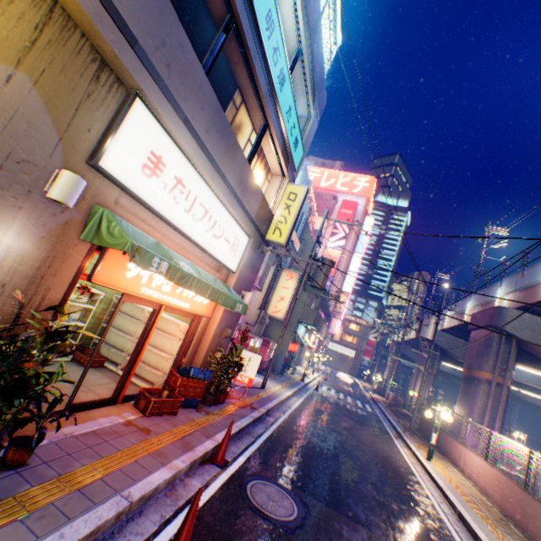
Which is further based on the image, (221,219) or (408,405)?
(408,405)

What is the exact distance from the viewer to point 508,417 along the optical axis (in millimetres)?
63406

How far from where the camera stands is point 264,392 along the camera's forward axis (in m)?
12.4

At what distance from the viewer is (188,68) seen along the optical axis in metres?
4.77

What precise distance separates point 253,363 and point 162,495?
637 centimetres

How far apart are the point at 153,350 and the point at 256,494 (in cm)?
493

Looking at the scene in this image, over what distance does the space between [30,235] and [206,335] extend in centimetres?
570

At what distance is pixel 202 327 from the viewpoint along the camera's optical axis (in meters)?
8.34

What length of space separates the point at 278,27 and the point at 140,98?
4817 millimetres

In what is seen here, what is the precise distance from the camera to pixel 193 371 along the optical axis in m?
7.11

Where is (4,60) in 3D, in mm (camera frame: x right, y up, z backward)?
(-2849, 2251, -2898)

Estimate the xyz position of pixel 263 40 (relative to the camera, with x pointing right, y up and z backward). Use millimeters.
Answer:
(-169, 5389, -6352)

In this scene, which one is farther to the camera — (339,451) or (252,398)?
(252,398)

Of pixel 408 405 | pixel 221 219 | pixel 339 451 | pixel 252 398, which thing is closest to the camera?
pixel 221 219

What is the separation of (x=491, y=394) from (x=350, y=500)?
14593 mm

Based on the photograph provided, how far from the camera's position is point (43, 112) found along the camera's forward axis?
10.9 feet

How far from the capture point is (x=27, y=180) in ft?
11.1

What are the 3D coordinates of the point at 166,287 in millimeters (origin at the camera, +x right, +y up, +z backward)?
(-2391, -400, -6246)

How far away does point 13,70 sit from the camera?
2.98 metres

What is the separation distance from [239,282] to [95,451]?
5758 millimetres

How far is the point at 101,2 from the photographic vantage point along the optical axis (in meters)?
3.31

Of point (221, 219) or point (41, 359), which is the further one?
point (221, 219)

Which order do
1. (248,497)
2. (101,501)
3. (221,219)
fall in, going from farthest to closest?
(221,219)
(248,497)
(101,501)
